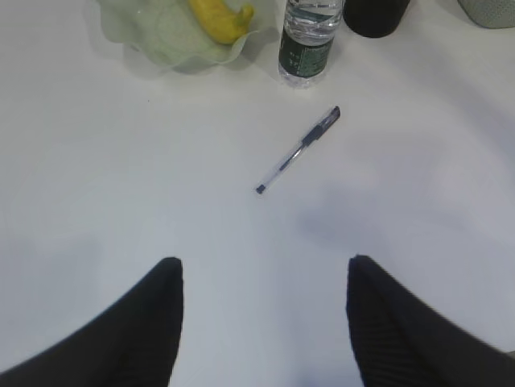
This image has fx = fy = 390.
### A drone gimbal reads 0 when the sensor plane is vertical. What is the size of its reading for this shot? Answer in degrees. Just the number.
69

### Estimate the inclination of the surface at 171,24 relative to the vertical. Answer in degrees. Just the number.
89

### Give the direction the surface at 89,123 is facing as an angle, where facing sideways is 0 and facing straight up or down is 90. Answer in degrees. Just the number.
90

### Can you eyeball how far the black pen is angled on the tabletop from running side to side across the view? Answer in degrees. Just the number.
46

